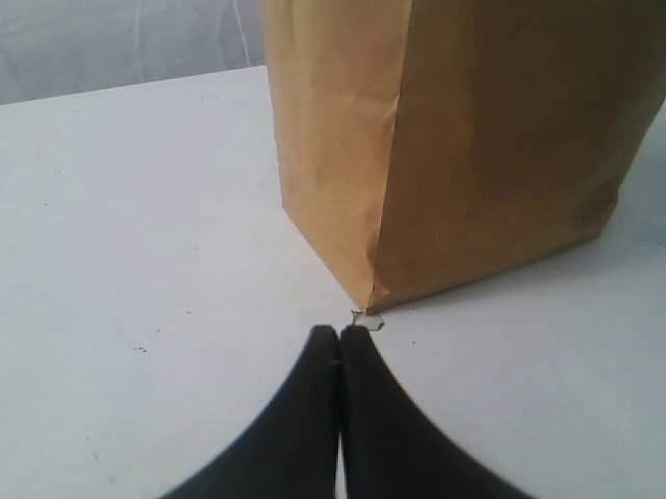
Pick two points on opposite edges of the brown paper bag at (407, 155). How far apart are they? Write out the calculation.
True span ≈ 22.8 cm
Edges: (279, 155), (633, 155)
Span in pixels = 633 - 279 = 354 px
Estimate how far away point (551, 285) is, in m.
0.332
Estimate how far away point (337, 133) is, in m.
0.278
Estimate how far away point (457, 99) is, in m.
0.243
